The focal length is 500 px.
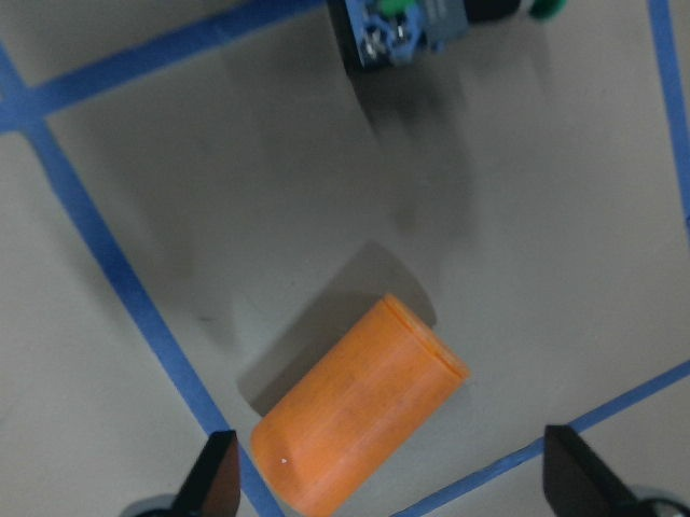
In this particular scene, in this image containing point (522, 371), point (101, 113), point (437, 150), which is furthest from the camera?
point (522, 371)

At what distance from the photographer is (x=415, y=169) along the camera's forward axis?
0.21 metres

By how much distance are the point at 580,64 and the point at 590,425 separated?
0.19 meters

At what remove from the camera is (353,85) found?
19.8 cm

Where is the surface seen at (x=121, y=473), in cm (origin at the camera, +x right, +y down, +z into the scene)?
(-10.3, 9.7, 22.6)

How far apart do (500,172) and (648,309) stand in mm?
117

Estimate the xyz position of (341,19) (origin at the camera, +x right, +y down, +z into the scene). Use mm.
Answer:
(-2, -88, 183)

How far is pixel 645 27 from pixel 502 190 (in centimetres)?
9.3

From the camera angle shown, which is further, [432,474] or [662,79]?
[432,474]

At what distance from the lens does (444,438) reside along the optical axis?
257 millimetres

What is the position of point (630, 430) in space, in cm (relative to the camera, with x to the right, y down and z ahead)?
(16.0, 9.6, 28.3)

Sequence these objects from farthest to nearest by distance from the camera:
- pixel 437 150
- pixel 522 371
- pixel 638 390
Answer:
1. pixel 638 390
2. pixel 522 371
3. pixel 437 150

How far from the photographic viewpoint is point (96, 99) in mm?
182

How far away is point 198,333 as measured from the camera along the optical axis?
0.21 m

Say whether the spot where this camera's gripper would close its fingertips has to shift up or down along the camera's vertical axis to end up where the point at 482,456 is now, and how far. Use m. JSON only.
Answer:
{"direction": "down", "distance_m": 0.047}

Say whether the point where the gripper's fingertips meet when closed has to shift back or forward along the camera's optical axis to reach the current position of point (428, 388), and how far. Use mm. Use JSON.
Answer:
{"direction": "forward", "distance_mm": 40}

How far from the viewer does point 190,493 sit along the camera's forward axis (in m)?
0.11

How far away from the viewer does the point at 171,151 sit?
0.632ft

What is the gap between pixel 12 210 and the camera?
0.612ft

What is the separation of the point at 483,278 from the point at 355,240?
6.5 centimetres

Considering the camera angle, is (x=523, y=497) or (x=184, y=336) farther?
(x=523, y=497)

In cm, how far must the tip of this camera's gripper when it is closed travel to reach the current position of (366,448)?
4.3

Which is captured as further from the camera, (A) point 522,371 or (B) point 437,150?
(A) point 522,371

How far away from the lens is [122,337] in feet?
0.69

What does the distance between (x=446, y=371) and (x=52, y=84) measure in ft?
0.60

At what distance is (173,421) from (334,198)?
12.3 centimetres

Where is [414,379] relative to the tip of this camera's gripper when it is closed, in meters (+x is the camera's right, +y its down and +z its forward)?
(0.014, -0.010, 0.038)
